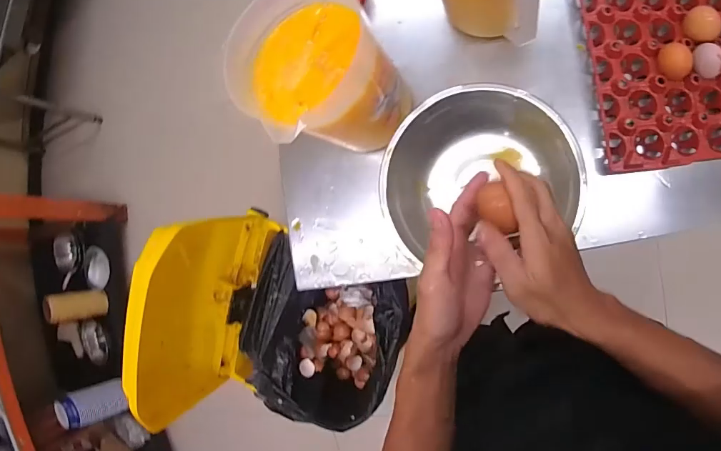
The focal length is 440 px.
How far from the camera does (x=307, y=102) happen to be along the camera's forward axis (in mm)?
388

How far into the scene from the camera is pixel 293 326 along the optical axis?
1.018m

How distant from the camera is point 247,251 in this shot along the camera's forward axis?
94.6 centimetres

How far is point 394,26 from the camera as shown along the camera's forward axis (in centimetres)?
54.4

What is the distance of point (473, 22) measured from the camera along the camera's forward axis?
47.1 centimetres

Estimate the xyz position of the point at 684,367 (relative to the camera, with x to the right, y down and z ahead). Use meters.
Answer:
(0.261, 0.128, 0.282)

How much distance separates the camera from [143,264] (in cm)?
59.8

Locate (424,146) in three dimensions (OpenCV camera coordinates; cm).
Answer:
(7.0, -8.8, 48.4)

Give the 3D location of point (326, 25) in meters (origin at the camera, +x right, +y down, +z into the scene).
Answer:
(-0.041, -0.183, 0.385)

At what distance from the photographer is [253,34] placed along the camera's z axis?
0.383 meters

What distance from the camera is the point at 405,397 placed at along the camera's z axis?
364 millimetres

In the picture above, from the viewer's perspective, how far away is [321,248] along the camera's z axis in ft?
1.897

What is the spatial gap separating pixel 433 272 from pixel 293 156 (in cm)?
32.9

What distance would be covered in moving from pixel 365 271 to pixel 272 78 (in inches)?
10.55

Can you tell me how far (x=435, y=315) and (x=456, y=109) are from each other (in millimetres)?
253
